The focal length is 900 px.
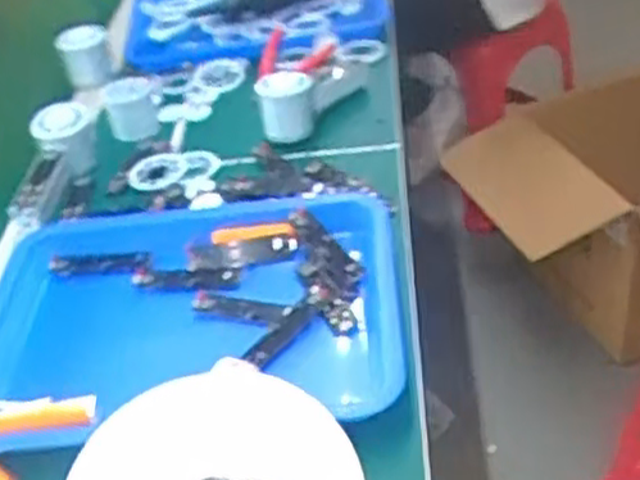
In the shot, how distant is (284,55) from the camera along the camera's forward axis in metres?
1.135

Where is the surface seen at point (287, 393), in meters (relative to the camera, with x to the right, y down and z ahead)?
(-0.021, 0.100, 0.591)

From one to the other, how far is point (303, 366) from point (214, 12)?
0.684m

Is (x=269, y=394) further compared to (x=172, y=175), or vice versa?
(x=172, y=175)

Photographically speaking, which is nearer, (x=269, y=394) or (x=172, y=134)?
(x=269, y=394)

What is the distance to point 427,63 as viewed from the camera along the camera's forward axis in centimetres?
177.3

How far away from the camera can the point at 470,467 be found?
161.9 centimetres

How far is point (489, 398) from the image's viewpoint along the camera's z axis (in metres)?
1.608

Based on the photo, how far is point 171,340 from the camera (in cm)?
72.1

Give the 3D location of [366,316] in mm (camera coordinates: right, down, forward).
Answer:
(37, 61, 720)

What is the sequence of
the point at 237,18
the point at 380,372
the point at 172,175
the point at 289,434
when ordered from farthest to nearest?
the point at 237,18, the point at 172,175, the point at 380,372, the point at 289,434

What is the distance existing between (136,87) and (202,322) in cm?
38.2

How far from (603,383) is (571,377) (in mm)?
61

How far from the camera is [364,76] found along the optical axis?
3.351 ft

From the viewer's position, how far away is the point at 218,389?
58.1cm

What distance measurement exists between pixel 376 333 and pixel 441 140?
138.4cm

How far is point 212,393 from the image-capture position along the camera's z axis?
58.2cm

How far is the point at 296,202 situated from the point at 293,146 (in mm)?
158

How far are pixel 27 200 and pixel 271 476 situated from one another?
439mm

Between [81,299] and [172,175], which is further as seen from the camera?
[172,175]

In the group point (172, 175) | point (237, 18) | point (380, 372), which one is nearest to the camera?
point (380, 372)

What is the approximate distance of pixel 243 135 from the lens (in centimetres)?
98.4

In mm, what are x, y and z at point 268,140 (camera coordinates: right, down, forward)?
(-54, -105, 957)
